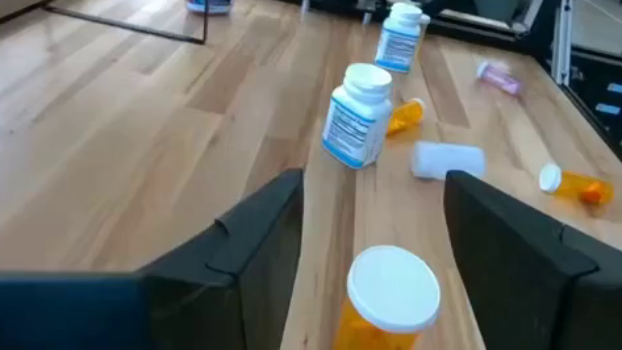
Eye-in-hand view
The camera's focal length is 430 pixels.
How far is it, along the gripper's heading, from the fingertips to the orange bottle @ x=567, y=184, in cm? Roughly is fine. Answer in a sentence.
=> The along-axis distance from the fingertips to the orange bottle @ x=567, y=184 works out to 27 centimeters.
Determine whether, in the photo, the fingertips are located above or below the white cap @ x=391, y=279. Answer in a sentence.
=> In the photo, the fingertips are above the white cap @ x=391, y=279.
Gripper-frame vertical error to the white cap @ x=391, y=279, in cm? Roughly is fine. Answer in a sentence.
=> The TCP, moving up or down in the end effector's frame to center on the white cap @ x=391, y=279, needs to go 9 centimeters down.
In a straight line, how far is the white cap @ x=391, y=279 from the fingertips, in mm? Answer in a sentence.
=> The gap between the jaw tips and the white cap @ x=391, y=279 is about 113 millimeters.
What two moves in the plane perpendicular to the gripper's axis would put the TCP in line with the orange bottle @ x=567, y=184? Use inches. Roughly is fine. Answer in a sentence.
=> The in-plane displacement from the gripper axis to the orange bottle @ x=567, y=184 amounts to 8 inches to the right and 6 inches down.
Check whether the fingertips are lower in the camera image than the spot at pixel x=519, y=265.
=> No.
